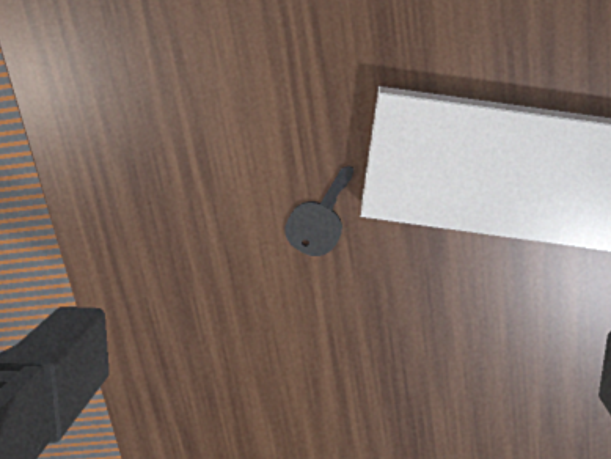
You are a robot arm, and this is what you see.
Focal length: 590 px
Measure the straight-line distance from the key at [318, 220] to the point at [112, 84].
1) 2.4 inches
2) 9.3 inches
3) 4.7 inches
3
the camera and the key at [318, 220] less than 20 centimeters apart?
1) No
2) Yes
1
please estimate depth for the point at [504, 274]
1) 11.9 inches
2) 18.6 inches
1
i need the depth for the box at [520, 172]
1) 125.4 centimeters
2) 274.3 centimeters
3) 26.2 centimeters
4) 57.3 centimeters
3
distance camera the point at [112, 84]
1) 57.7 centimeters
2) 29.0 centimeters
2
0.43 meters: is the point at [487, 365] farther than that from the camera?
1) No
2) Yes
1
